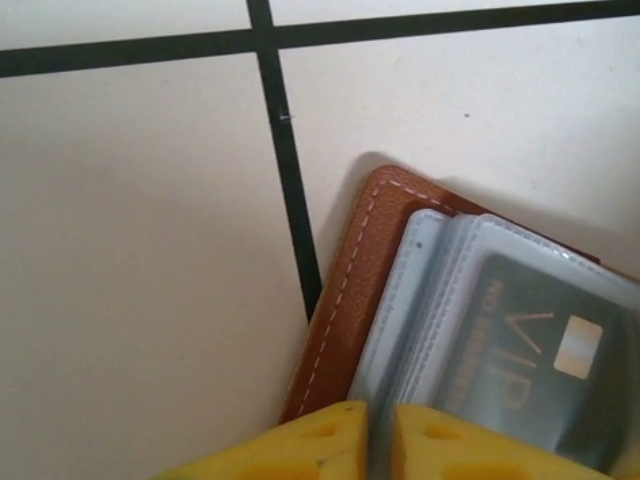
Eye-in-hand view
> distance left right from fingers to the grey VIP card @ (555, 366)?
3.3 cm right, more or less.
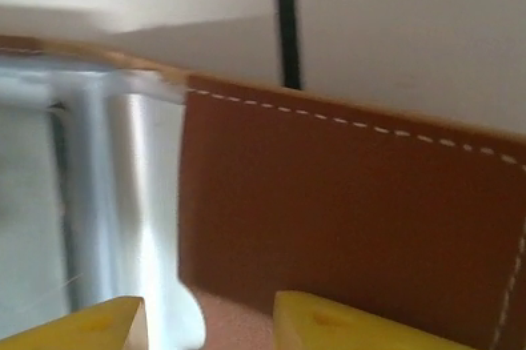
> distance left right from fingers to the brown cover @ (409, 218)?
3.0 cm right, more or less.
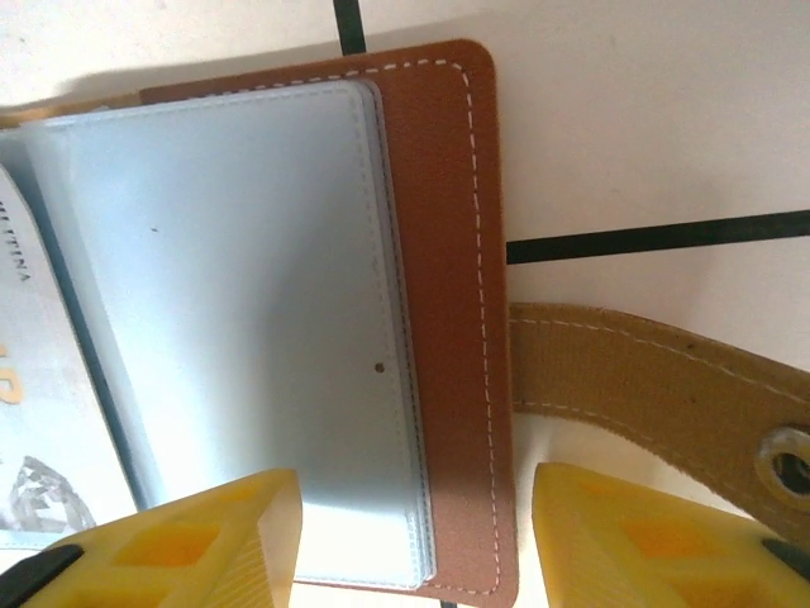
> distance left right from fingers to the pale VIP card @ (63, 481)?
7.9 cm left, more or less.
